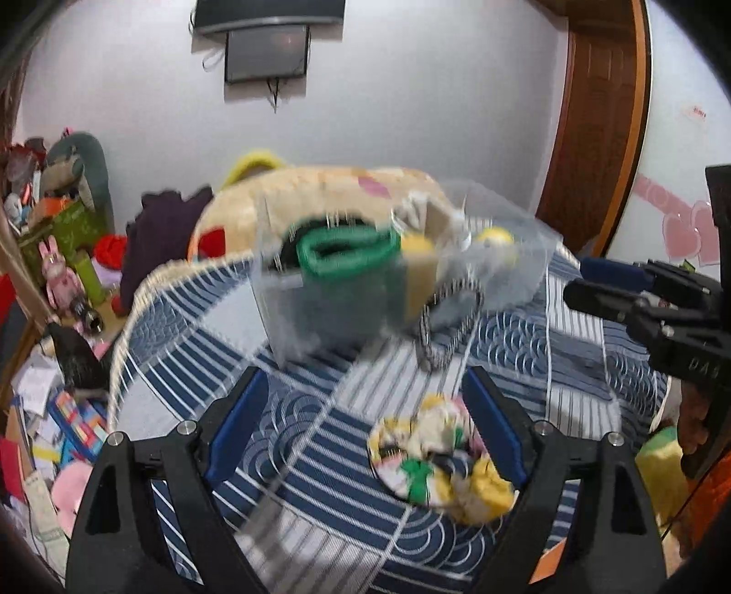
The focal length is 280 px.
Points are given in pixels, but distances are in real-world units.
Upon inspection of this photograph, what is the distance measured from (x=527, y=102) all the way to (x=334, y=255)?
2.244 m

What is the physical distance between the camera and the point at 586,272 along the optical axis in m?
0.155

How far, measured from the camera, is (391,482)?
0.402ft

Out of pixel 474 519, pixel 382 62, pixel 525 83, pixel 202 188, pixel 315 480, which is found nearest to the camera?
pixel 474 519

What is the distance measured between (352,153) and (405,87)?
1.658 feet

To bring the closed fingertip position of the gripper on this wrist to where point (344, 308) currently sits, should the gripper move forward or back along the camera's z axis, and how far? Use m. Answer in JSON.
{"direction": "forward", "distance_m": 0.050}

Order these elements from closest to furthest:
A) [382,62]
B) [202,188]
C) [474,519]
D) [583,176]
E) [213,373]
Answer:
[474,519] < [213,373] < [202,188] < [382,62] < [583,176]

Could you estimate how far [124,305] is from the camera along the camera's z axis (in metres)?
0.483

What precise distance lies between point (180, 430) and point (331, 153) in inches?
61.42

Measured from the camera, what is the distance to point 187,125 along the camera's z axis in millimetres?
1004

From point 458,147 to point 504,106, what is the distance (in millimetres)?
510

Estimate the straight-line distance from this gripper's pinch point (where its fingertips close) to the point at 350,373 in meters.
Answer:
0.064

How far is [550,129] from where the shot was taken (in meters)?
1.610

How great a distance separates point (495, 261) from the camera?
194 millimetres

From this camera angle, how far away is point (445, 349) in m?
0.207

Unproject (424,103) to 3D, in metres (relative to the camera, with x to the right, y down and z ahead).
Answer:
(0.339, -1.110, 1.330)

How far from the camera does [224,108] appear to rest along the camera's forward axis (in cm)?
103.1

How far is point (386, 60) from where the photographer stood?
43.45 inches

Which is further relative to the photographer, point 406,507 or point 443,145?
point 443,145

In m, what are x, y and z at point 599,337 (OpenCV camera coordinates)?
(0.236, 0.043, 0.210)

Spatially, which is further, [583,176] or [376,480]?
[583,176]

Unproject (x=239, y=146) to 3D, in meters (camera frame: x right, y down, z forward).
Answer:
(-0.650, -0.763, 1.193)

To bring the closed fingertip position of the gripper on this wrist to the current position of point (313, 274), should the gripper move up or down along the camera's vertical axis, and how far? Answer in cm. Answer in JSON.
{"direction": "up", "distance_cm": 4.6}

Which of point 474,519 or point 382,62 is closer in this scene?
point 474,519

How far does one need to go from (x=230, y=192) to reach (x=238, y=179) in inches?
30.26

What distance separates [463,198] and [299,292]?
0.271 m

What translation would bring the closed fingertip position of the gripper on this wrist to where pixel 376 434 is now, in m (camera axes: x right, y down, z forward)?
(0.006, 0.045, 0.016)
